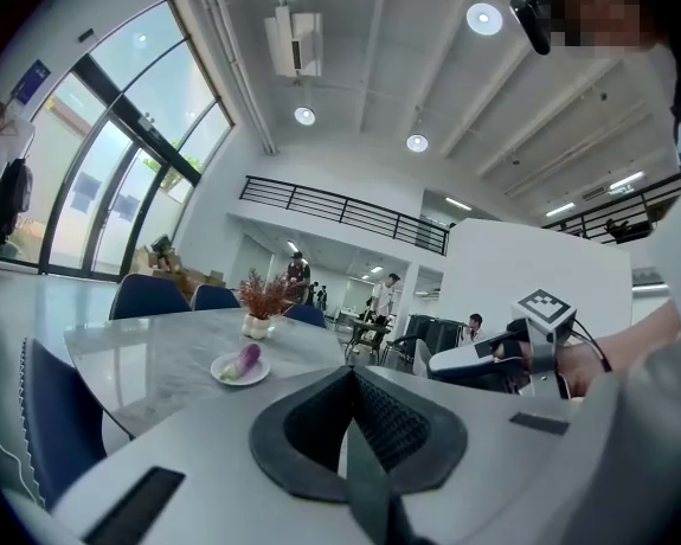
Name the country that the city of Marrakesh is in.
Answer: Marrakesh is in Morocco.
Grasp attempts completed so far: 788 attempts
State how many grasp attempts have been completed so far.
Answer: So far, 788 grasp attempts have been completed.
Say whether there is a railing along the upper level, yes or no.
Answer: Yes, there is.
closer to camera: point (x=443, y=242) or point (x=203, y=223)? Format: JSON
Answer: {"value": "point (x=203, y=223)"}
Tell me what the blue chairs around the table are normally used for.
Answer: They are normally used for sitting on.
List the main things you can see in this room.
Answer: There is a marble-look table, blue chairs, a plate with a purple item on it, a potted reddish plant, large windows, a railing and several people.
